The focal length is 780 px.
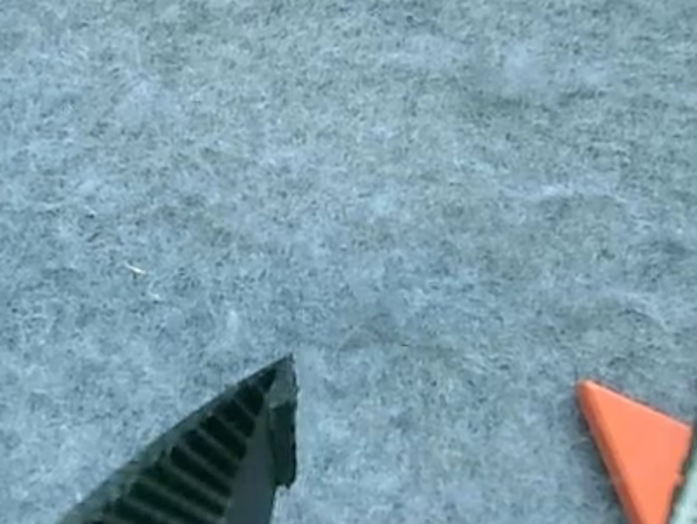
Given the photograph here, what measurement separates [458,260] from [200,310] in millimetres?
59

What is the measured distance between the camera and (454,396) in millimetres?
169

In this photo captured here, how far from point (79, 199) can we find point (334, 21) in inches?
2.95

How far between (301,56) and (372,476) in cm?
10.0

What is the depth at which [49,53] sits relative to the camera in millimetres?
194

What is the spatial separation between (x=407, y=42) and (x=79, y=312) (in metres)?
0.10

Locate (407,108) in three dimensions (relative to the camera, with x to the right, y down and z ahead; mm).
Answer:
(14, -36, 186)

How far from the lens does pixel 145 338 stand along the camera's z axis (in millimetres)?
176

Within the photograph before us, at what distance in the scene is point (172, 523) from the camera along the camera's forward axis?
9.0 centimetres

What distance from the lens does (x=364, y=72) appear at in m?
0.19

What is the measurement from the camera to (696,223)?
0.577ft

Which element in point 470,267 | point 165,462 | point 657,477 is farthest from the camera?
point 470,267

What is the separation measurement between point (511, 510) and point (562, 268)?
0.174 ft

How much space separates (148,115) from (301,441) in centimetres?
8.5

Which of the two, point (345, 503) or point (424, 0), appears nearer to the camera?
point (345, 503)

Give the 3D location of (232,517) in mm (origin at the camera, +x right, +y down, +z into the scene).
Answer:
(-14, 30, 93)

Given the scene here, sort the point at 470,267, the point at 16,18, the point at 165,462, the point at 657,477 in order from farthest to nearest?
the point at 16,18 → the point at 470,267 → the point at 657,477 → the point at 165,462

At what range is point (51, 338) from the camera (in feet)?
0.58

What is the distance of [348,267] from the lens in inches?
6.97

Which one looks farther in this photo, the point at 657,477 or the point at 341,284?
the point at 341,284

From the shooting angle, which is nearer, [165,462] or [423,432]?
[165,462]

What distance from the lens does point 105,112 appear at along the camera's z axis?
19.0cm

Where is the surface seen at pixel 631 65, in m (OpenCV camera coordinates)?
(0.066, -0.046, 0.186)
